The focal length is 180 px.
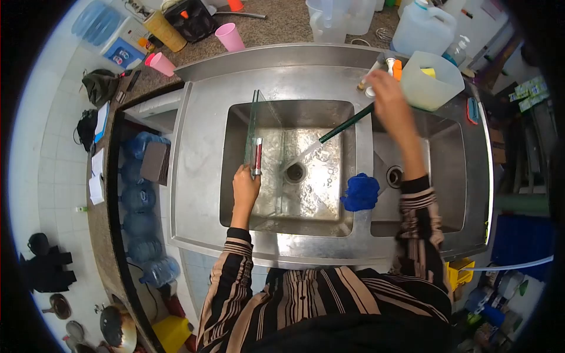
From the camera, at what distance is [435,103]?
1.305 feet

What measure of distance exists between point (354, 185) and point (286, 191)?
1.349ft

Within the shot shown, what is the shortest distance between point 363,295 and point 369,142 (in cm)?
45.2

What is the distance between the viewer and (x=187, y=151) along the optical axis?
2.085ft

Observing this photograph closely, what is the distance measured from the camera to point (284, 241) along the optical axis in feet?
1.835

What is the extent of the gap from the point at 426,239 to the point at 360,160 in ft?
1.068

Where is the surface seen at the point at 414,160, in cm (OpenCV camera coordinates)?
(23.8, -4.3, 27.1)

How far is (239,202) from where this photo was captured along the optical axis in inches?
16.51

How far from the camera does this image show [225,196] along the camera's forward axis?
24.28 inches

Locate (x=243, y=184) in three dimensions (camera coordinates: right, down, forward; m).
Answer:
(-0.102, 0.000, 0.427)

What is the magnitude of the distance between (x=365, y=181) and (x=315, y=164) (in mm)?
367

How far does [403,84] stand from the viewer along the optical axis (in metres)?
0.403

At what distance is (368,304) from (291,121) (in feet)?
2.576

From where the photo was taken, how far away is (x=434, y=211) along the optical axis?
26.1 cm

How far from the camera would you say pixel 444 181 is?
0.682 metres

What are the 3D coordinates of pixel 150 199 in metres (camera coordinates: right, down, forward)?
(-1.311, 0.155, 1.388)

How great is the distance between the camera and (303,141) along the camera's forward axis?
85.0 centimetres
